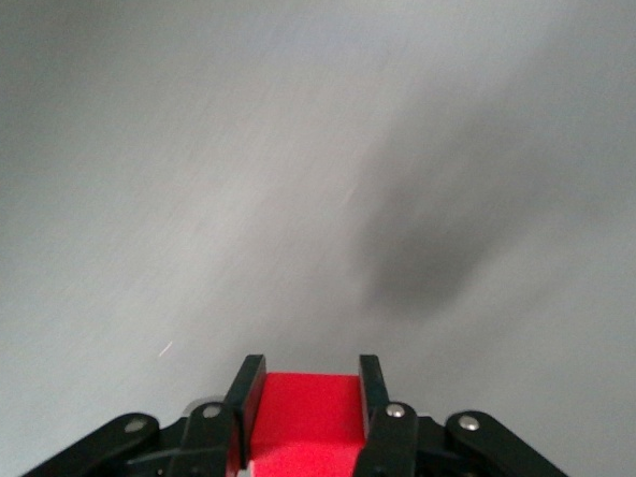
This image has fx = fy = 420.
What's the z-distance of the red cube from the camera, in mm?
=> 131 mm
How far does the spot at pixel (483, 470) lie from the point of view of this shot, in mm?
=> 93 mm
